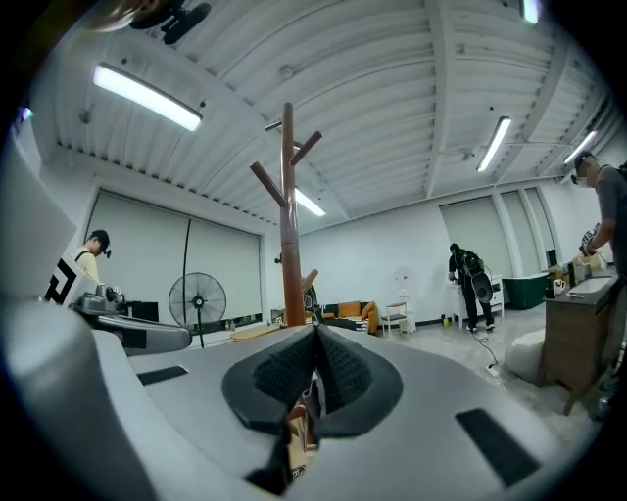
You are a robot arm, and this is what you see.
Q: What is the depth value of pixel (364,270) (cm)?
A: 403.8cm.
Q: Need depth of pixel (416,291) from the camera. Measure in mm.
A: 3234mm from the camera.
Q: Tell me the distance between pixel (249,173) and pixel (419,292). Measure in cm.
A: About 457.7cm, straight-line.
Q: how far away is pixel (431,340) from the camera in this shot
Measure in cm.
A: Its depth is about 218.5cm.
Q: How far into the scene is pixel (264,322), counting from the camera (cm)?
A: Pixel (264,322) sits about 420.0cm away.
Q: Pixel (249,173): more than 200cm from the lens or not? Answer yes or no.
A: yes
